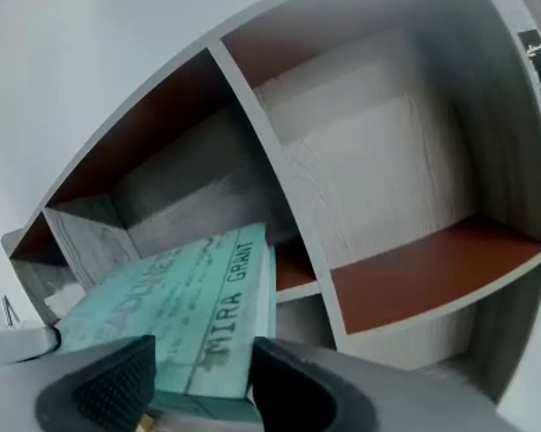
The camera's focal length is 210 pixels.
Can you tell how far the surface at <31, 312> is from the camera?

50.0 cm.

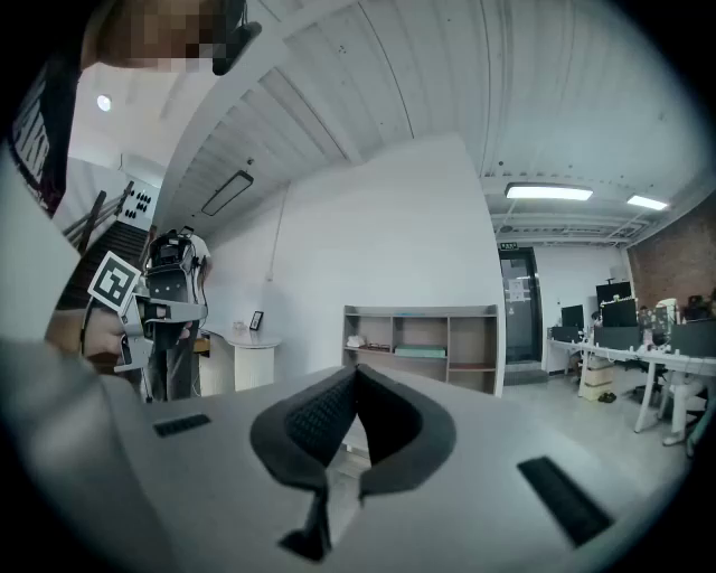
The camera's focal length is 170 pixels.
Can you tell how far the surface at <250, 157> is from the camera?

140.5 cm.

